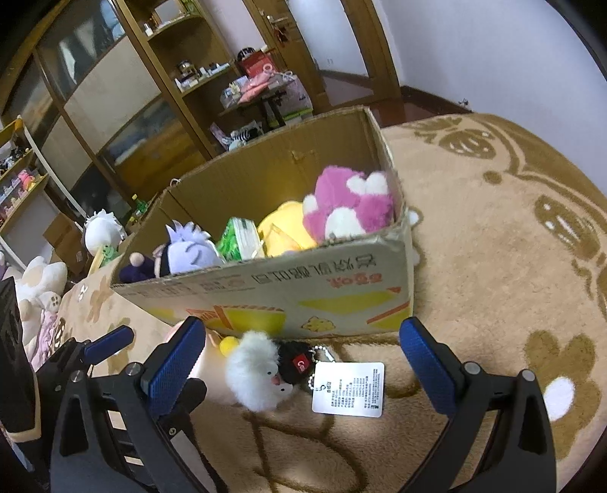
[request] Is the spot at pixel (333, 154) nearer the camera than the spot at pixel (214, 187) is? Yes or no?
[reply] yes
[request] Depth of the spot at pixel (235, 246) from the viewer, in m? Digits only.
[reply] 0.186
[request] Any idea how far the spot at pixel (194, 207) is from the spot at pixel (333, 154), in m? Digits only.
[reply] 0.180
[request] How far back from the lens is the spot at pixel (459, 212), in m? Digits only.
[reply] 0.189
